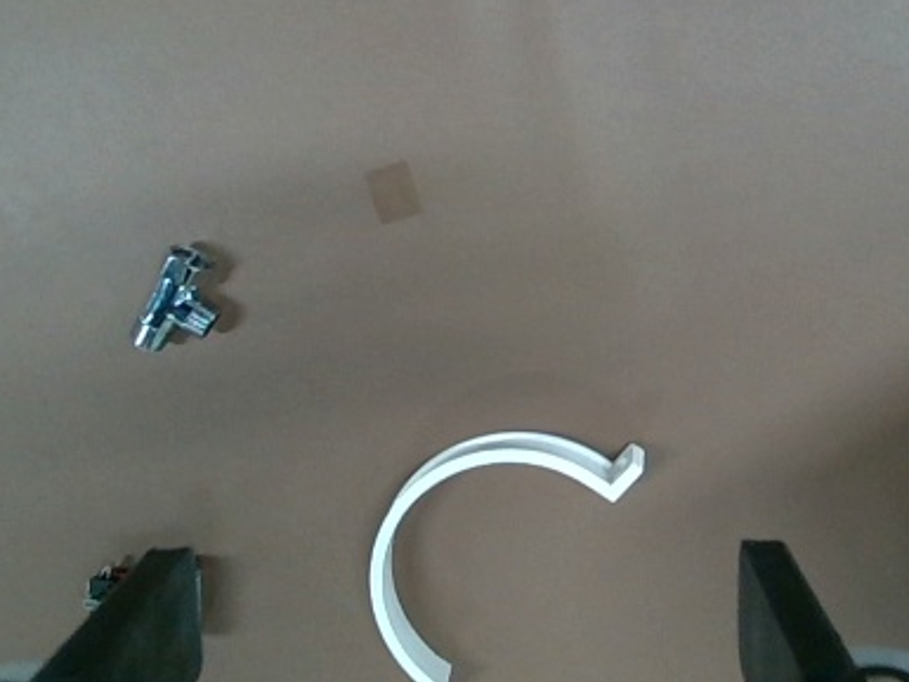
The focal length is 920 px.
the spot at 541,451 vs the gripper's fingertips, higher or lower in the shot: higher
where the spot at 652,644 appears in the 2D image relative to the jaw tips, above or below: below
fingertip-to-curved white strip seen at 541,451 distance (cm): 33
